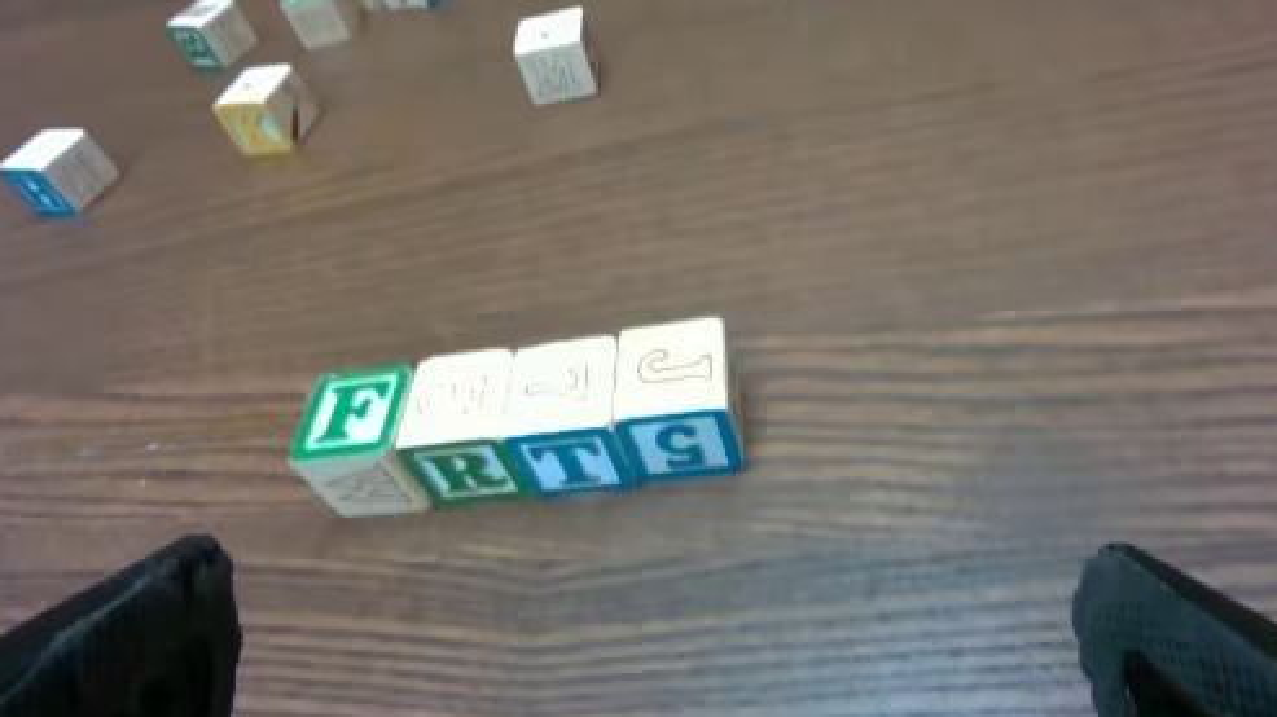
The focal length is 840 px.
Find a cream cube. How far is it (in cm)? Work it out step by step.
Location: (555, 45)
Endpoints: (544, 13), (564, 99)
Span in pixels = √((564 - 544)² + (99 - 13)²) = 88 px
Real span ≈ 3.9 cm
Distance = focal length · real span / span in pixels = 840 · 3.9 / 88 = 37.2 cm
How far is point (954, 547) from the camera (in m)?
0.200
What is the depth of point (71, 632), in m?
0.070
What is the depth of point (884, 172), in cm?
30.1
